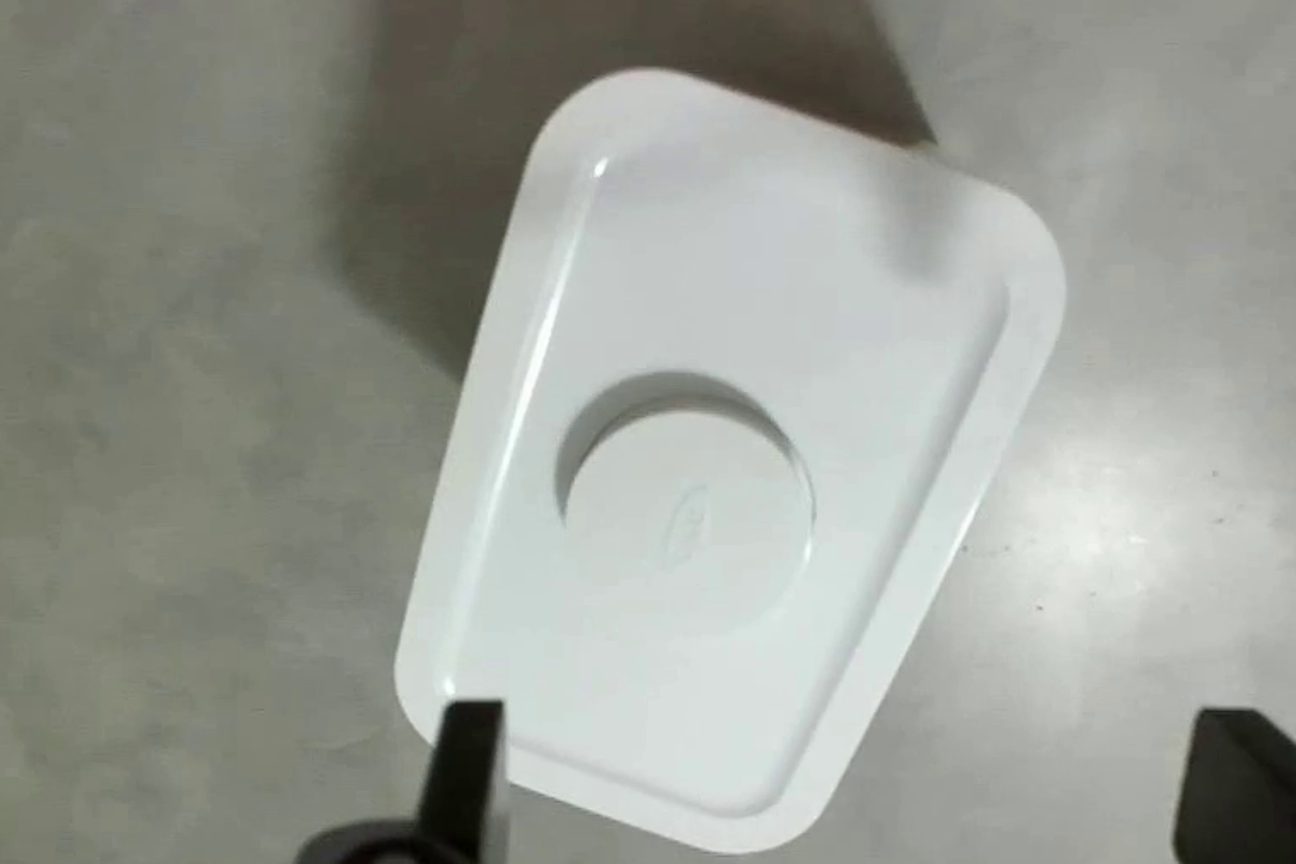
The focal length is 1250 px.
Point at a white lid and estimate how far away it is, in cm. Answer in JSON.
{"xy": [766, 338], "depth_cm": 24.3}
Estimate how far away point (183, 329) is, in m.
0.436
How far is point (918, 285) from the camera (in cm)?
23.7
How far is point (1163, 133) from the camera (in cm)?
36.2
